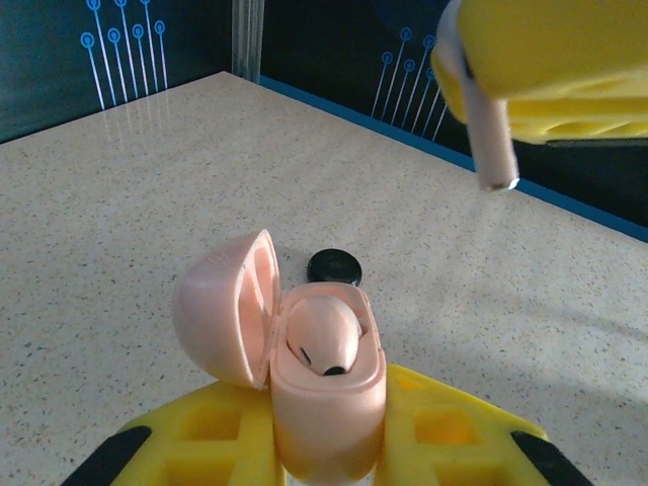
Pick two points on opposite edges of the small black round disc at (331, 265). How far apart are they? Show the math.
Actual size ≈ 4.7 cm
Edge pixels: (308, 264), (360, 268)
Apparent size = √((360 - 308)² + (268 - 264)²) = 52 px
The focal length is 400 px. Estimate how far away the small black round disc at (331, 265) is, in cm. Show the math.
Distance = focal length · actual size / apparent size = 400 · 4.7 / 52 = 36.2 cm
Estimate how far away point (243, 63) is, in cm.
69.2
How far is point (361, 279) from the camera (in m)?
0.37
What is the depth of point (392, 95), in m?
0.63
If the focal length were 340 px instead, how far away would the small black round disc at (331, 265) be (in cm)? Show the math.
Distance = focal length · actual size / apparent size = 340 · 4.7 / 52 = 30.7 cm
